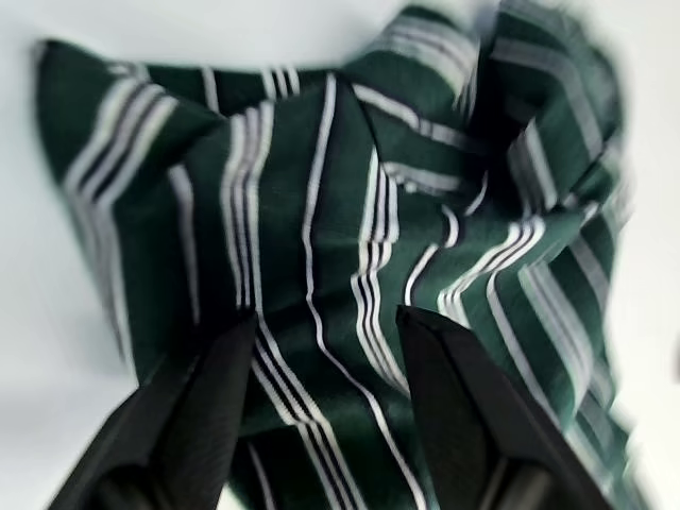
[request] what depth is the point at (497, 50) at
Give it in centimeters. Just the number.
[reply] 12.6
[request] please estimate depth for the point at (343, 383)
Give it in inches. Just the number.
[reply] 4.2
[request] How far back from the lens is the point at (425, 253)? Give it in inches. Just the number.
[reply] 4.8
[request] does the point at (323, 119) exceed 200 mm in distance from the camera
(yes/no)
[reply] No.
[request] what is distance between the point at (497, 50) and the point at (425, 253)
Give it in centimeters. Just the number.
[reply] 8.5
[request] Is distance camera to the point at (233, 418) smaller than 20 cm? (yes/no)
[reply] Yes.
